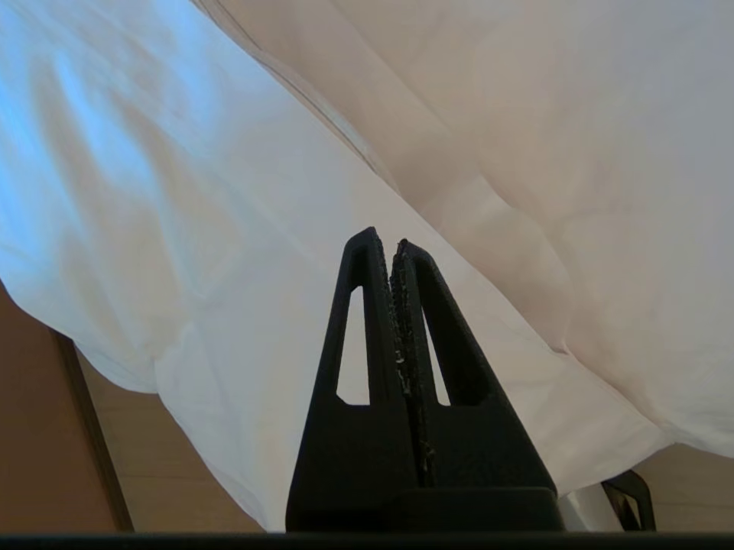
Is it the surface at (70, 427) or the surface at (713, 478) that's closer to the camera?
The surface at (713, 478)
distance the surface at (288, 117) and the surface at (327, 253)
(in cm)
Roughly 7.0 centimeters
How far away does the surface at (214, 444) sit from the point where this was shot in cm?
Roughly 31.3 centimeters
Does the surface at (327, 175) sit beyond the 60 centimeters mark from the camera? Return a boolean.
False
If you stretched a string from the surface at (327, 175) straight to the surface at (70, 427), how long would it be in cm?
Roughly 124.6 centimeters
